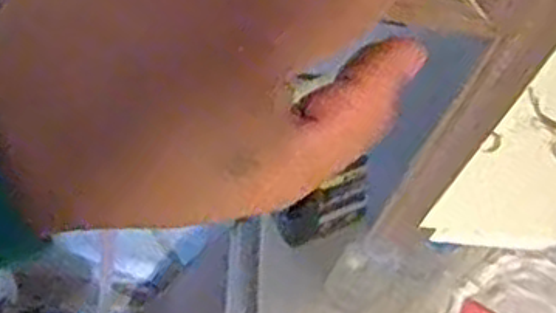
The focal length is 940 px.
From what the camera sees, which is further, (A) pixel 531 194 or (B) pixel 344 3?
(A) pixel 531 194

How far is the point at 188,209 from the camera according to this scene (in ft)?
0.814

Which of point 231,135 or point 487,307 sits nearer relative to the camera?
point 231,135

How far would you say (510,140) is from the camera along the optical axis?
0.479m

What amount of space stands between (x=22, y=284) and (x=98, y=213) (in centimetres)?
157.3

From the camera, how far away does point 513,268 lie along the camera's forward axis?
3.633 ft

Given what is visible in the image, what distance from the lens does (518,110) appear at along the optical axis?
485mm

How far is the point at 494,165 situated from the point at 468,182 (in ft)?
0.054

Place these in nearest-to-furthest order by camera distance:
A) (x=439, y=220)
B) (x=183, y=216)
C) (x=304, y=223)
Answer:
(x=183, y=216), (x=439, y=220), (x=304, y=223)

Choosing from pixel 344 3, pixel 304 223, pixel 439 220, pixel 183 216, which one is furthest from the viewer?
pixel 304 223

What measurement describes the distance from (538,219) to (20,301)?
1440mm

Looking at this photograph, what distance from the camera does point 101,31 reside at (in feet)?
0.730

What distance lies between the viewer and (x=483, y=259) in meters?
1.105

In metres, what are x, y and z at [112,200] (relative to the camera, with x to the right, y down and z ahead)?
(-0.043, 0.012, 0.244)

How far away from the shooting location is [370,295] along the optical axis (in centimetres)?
106.8

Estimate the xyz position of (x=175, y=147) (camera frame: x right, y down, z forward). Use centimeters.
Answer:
(-2.5, -0.2, 23.3)

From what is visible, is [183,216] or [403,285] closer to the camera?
[183,216]

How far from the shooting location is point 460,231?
0.461 metres

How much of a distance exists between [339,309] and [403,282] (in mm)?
80

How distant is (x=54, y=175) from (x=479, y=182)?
28.0 cm

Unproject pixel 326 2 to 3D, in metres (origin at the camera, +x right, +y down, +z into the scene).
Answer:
(0.011, -0.036, 0.220)

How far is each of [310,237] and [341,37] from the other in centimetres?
84.8

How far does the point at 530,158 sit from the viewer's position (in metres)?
0.476
